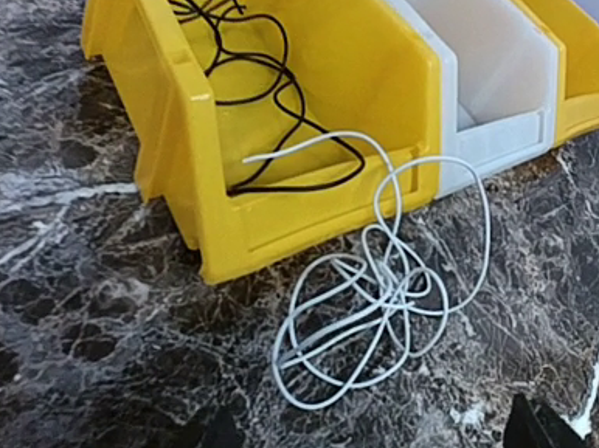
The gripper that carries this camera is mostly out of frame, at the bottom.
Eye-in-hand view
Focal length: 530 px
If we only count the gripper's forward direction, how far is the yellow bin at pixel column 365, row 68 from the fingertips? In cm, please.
18.5 centimetres.
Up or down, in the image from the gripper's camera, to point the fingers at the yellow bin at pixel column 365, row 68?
Up.
